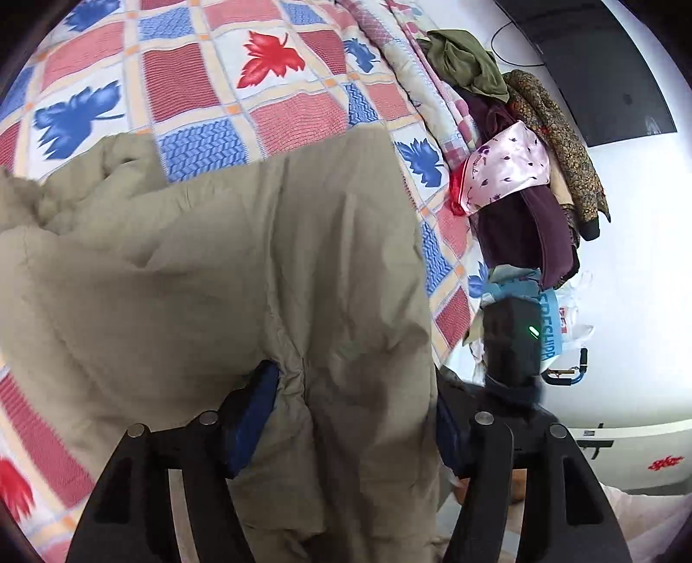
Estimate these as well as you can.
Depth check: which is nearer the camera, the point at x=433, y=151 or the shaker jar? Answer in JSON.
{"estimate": null}
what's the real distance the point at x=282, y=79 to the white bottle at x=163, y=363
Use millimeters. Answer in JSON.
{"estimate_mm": null}
